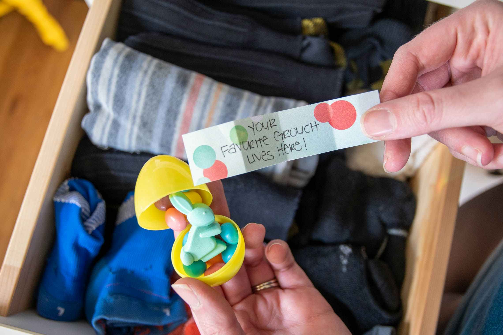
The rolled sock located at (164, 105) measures 0.072 m across.
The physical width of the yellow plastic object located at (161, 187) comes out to 0.044 m.
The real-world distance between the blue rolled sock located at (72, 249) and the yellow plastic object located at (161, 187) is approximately 0.129 m.
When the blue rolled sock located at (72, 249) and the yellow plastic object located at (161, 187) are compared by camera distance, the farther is the blue rolled sock.
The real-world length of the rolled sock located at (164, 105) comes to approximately 0.193 m.
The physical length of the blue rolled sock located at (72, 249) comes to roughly 0.109 m.
